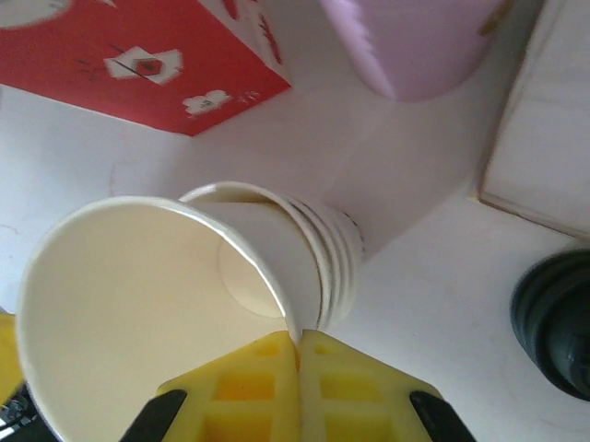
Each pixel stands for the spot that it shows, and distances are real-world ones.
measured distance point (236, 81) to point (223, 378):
224 millimeters.
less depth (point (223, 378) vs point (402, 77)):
Point (223, 378).
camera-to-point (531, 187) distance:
219 millimeters.
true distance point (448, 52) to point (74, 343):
213 millimeters.
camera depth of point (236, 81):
252 millimeters.
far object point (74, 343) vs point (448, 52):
Point (448, 52).
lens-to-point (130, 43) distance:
179 millimeters.
